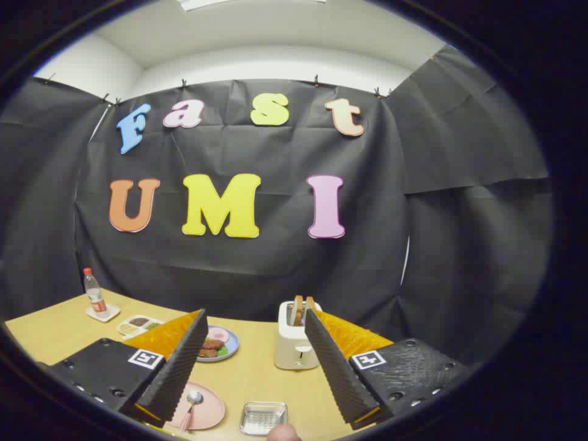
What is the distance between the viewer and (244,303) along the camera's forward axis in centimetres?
76.4

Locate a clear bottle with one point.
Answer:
[95,294]

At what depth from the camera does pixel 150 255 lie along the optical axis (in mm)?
712

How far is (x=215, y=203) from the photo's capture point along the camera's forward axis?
0.80 metres

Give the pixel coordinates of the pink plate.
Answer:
(208, 409)

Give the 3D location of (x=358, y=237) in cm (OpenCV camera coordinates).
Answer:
(29.4, 8.9, 86.5)

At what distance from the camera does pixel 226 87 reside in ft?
2.82

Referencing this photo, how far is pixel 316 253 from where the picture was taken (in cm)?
83.8

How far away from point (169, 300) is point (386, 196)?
1.16 metres

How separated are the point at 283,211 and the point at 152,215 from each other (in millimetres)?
609

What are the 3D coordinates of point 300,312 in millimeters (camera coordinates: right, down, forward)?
(25, 269, 458)

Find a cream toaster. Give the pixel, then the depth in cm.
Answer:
(296, 343), 36.0 cm

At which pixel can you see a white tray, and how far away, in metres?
(136,323), 0.408 metres

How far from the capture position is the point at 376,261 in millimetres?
841

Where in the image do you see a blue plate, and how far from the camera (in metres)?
[234, 343], 0.469 metres

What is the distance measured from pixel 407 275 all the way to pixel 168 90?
1851 mm

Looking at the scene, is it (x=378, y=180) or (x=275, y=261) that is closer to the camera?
(x=275, y=261)

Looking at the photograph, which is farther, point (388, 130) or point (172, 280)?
point (388, 130)

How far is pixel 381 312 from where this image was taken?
2.670 ft

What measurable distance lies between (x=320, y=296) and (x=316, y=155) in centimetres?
74.5

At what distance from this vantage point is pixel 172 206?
0.77m
